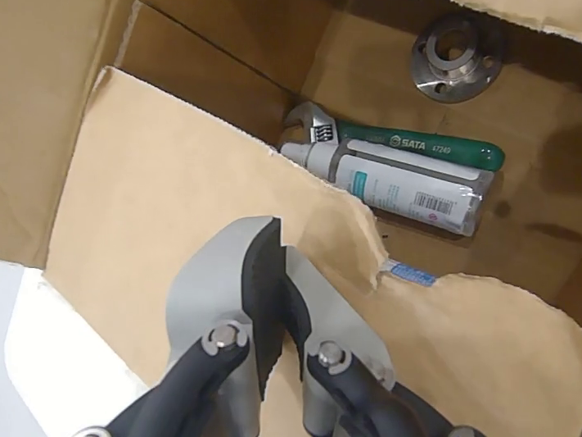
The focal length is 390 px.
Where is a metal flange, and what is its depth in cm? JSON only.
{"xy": [457, 58], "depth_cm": 24.3}
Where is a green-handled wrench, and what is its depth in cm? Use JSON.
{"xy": [428, 145], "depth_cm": 24.9}
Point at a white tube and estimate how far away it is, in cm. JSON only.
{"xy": [412, 195], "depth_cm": 22.9}
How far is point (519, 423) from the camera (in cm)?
10.1
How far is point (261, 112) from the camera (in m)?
0.287
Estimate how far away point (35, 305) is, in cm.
52.7
